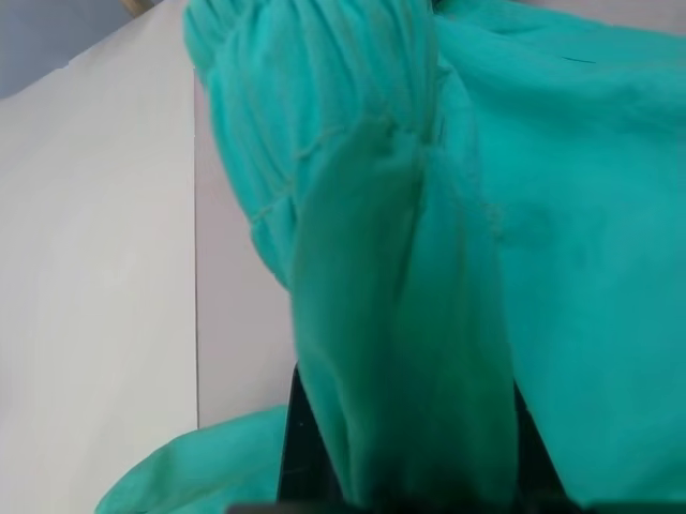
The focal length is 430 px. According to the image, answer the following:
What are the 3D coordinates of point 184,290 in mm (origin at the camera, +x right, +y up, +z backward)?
(-111, -24, -297)

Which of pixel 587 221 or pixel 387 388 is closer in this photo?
pixel 387 388

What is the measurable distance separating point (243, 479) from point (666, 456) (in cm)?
15.1

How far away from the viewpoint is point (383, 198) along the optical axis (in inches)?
2.62

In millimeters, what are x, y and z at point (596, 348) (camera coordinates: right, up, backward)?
(92, -33, -150)

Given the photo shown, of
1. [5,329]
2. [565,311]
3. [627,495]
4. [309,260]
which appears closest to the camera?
[309,260]

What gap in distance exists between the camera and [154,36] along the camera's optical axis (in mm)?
534

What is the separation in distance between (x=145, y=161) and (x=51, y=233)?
0.387 feet

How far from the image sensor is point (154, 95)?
18.01 inches

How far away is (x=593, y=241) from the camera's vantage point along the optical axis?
16.5 centimetres

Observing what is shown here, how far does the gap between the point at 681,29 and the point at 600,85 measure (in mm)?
123

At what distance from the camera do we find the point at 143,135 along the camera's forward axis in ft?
1.40

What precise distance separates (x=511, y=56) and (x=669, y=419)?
0.17 metres

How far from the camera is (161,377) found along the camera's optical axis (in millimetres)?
269

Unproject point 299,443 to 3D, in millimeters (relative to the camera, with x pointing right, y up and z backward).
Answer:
(-7, -31, -70)

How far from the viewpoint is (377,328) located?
0.06 meters

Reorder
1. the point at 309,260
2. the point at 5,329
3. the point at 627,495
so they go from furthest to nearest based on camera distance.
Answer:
the point at 5,329 → the point at 627,495 → the point at 309,260

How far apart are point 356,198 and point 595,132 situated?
0.540ft

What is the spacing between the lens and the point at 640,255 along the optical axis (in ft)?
0.51

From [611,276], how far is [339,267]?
0.461ft

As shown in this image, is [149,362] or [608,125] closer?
[608,125]

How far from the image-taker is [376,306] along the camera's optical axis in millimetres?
62

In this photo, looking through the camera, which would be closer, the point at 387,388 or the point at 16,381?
the point at 387,388
